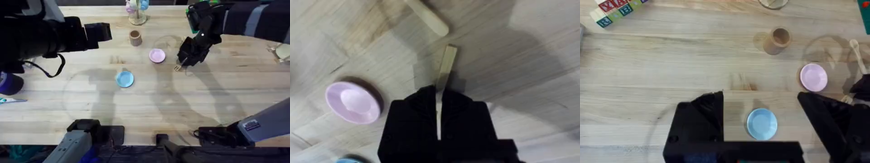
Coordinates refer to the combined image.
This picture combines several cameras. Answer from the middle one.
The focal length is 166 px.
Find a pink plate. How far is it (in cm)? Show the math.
Location: (354, 102)
Endpoints: (327, 87), (378, 118)
Apparent span = √((378 − 327)² + (118 − 87)²) = 60 px
Physical span ≈ 7.8 cm
Distance = focal length × physical span ÷ apparent span = 166 × 7.8 ÷ 60 = 21.6 cm
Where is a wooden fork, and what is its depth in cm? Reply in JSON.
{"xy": [446, 65], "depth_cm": 19.3}
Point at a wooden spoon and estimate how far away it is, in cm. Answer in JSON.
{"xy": [426, 15], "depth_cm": 15.8}
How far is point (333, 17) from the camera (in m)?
0.177
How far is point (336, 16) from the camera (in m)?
0.176
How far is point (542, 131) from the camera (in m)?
0.222
